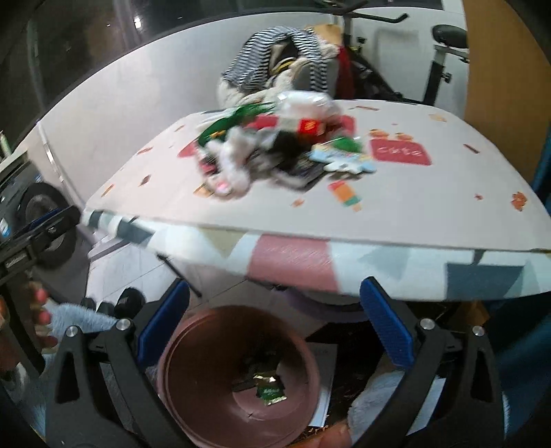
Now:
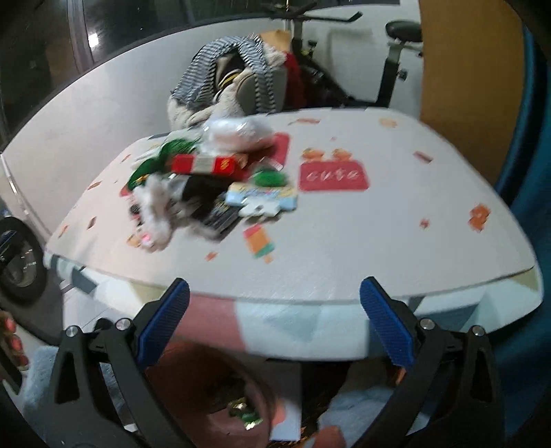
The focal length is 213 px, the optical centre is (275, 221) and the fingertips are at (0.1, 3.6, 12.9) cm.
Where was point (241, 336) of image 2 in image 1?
[334, 276]
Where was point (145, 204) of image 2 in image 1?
[224, 153]
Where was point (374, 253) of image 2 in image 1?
[443, 213]
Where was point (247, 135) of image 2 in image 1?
[326, 107]
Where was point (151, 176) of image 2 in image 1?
[232, 129]
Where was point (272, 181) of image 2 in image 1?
[352, 147]
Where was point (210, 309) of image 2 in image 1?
[302, 250]
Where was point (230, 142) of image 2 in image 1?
[308, 111]
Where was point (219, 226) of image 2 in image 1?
[307, 176]
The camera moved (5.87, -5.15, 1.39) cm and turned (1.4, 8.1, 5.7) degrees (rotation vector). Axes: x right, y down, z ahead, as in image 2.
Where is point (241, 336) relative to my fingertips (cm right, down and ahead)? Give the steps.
In image 1: (334, 276)
Lens distortion: too large to triangulate
Depth by eye ≈ 15.8 cm
Right of the camera ≈ -2.9 cm
Down from the camera ≈ 9.7 cm
Offset = (right, down, depth) − fingertips = (-2.9, 9.7, 15.8) − (0.1, 3.6, 12.9) = (-3.0, 6.1, 2.9) cm
Would closing now pinch that exact spot? no
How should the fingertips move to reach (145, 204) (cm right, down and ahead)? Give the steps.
In image 1: (224, 153)
Lens distortion: too large to triangulate
Depth by eye ≈ 23.8 cm
Right of the camera ≈ -16.9 cm
Down from the camera ≈ -2.1 cm
Offset = (right, down, depth) − fingertips = (-16.9, -2.1, 23.8) − (0.1, 3.6, 12.9) = (-17.0, -5.7, 10.9) cm
Would closing now pinch that exact spot? no
